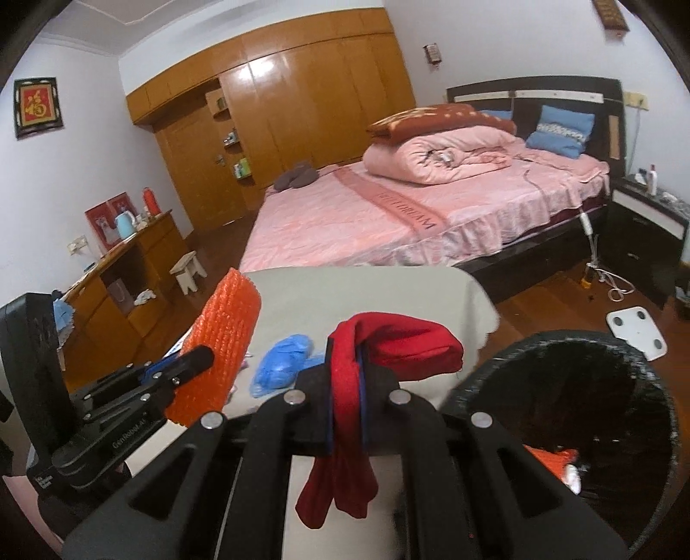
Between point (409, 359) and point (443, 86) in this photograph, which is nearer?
point (409, 359)

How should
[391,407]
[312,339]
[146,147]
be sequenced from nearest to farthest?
[391,407] < [312,339] < [146,147]

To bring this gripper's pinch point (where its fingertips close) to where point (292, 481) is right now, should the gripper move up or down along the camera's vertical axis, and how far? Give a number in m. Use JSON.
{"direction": "down", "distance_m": 0.184}

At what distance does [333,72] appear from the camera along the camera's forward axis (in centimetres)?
246.3

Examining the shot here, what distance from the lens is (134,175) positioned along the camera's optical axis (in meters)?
2.263

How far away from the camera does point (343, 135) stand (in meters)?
2.920

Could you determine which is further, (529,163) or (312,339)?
(529,163)

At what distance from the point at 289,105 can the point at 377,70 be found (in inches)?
47.49

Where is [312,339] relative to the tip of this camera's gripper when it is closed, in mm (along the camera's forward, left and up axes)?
(288, 56, -55)

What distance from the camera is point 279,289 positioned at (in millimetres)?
574

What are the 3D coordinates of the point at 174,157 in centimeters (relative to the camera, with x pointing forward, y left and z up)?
(294.7, 251.7, 183.4)

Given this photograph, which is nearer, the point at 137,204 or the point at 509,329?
the point at 509,329

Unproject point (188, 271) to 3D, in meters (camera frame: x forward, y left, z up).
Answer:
(1.928, 1.316, 0.092)

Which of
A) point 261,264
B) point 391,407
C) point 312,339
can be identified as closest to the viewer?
point 391,407

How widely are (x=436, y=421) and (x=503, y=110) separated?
7.663 ft

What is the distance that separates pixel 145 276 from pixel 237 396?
2045mm

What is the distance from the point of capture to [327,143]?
293.3 centimetres

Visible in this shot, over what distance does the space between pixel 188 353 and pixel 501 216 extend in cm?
98.9

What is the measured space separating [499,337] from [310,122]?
119.42 inches

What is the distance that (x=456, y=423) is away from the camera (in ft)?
0.234

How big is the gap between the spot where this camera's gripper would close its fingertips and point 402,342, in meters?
0.028

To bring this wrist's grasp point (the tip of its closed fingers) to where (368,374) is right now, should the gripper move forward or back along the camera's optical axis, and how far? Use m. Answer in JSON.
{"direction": "back", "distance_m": 0.035}

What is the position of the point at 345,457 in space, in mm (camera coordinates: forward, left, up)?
(86, 0, -68)

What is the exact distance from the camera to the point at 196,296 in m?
1.914

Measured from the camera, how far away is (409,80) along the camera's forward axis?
8.656ft

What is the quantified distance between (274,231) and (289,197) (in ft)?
1.985

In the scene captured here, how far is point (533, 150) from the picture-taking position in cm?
113.2
